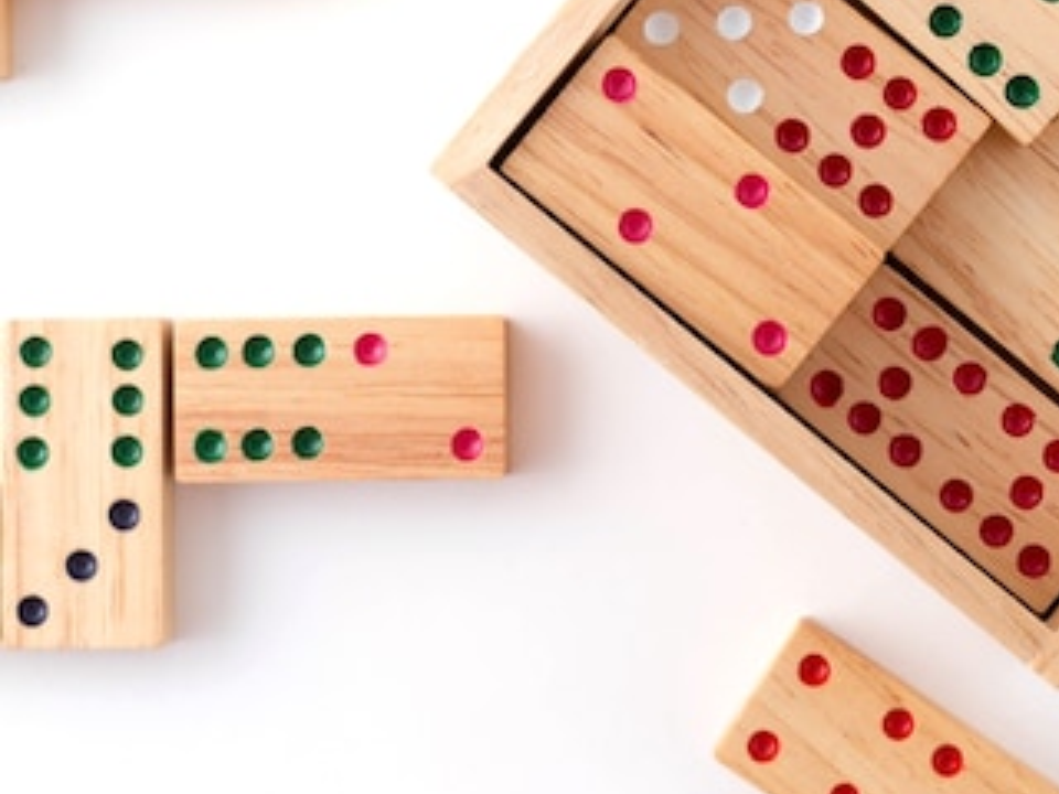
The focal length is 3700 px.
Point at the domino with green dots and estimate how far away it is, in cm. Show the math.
Location: (339, 398)
Edges: (173, 401), (504, 395)
Apparent span = √((504 − 173)² + (401 − 395)²) = 331 px
Real span ≈ 5.1 cm
Depth = focal length × real span ÷ apparent span = 3700 × 5.1 ÷ 331 = 57.0 cm
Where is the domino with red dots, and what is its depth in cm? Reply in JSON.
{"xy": [802, 74], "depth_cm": 51.2}
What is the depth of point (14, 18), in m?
0.577
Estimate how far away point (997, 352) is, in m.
0.528
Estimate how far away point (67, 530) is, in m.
0.568
